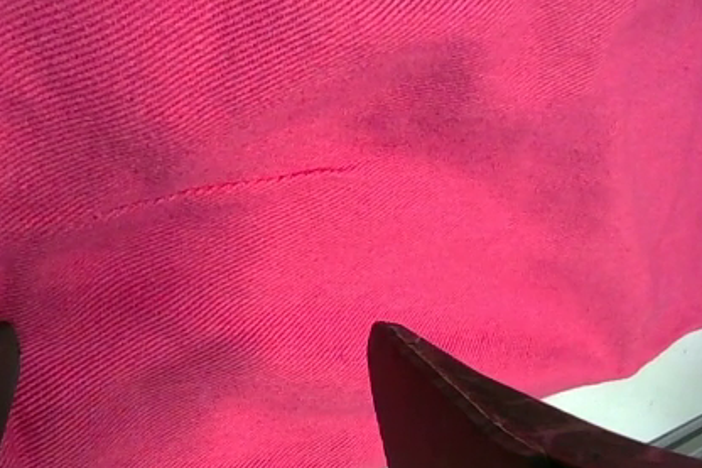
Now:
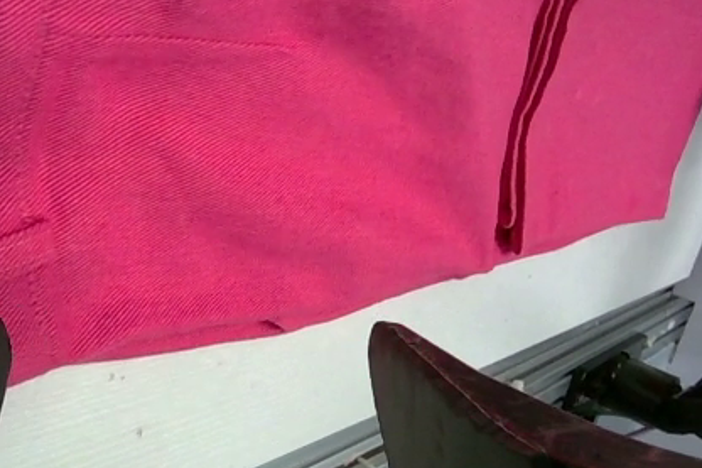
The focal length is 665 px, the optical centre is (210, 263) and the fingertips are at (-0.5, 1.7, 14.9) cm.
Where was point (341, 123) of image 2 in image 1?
[425, 243]
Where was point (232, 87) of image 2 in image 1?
[263, 231]
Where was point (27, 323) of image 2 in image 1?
out of view
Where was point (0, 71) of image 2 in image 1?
out of view
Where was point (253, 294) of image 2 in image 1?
[306, 455]
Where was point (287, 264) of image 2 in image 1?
[352, 417]
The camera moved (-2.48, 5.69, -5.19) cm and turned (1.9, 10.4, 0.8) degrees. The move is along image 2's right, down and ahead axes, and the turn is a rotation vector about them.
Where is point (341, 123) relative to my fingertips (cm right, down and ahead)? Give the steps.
Same point in image 1: (425, 243)
Lens distortion: small
With the camera's turn undone = (425, 243) rotated by (-1.9, -10.4, -0.8) degrees = (298, 263)
Shift in y = 263 − 123 = 140 px
Pixels from centre = 263 − 263 = 0 px
Depth = (focal length × move down − pixels from centre × move ahead) ÷ shift = (665 × 5.69 − 0 × (-5.19)) ÷ 140 = (3783.85 − 0) ÷ 140 = 3783.85 ÷ 140 = 27.0 cm
Right of the camera = (x − centre x) × depth ÷ focal length = (341 − 210) × 27.0 ÷ 665 = 5.3 cm
Down from the camera = (y − centre y) × depth ÷ focal length = (123 − 263) × 27.0 ÷ 665 = -5.7 cm
Offset = (right, down, depth) − fingertips = (5.3, -5.7, 27.0) − (-0.5, 1.7, 14.9) = (5.8, -7.4, 12.1) cm
Would the fingertips close on that exact spot? no
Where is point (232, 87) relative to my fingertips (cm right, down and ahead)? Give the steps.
Same point in image 1: (263, 231)
Lens distortion: small
With the camera's turn undone = (263, 231) rotated by (-1.9, -10.4, -0.8) degrees = (142, 253)
Shift in y = 253 − 87 = 166 px
Pixels from centre = 253 − 263 = -10 px
Depth = (focal length × move down − pixels from centre × move ahead) ÷ shift = (665 × 5.69 − (-10) × (-5.19)) ÷ 166 = (3783.85 − 51.9) ÷ 166 = 3731.95 ÷ 166 = 22.5 cm
Right of the camera = (x − centre x) × depth ÷ focal length = (232 − 210) × 22.5 ÷ 665 = 0.7 cm
Down from the camera = (y − centre y) × depth ÷ focal length = (87 − 263) × 22.5 ÷ 665 = -6.0 cm
Offset = (right, down, depth) − fingertips = (0.7, -6.0, 22.5) − (-0.5, 1.7, 14.9) = (1.2, -7.7, 7.6) cm
Would the fingertips close on that exact spot? no
